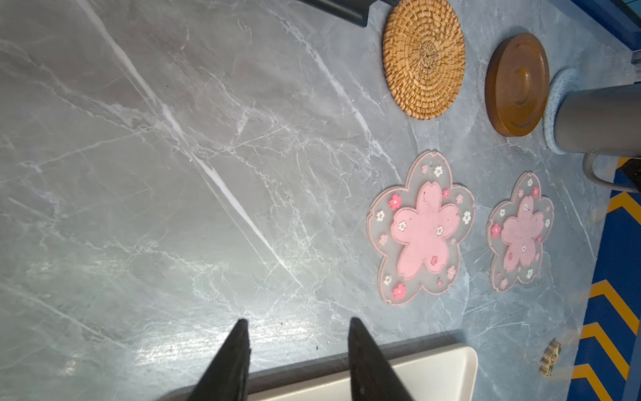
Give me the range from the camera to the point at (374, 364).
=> 7.4 cm
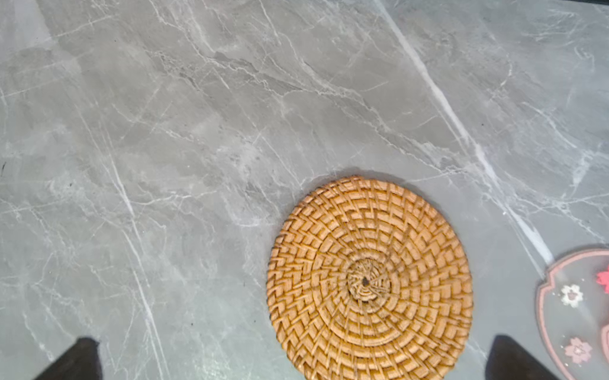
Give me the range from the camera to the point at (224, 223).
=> 24.4 cm
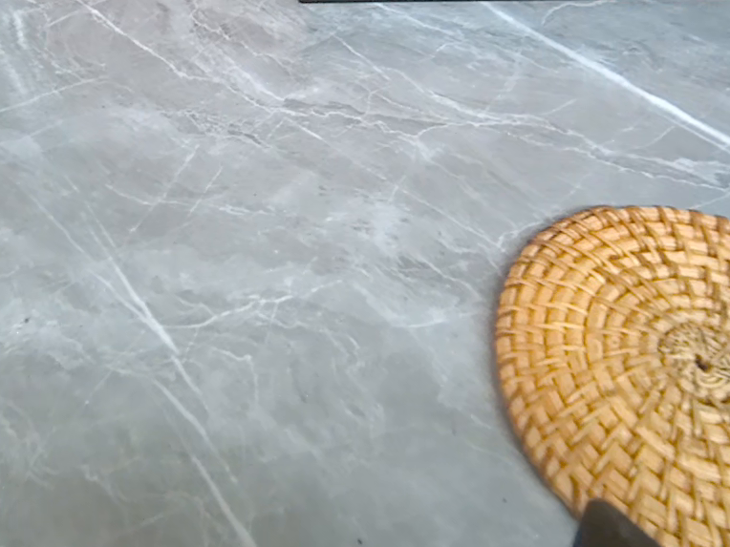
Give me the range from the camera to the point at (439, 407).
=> 19.2 cm
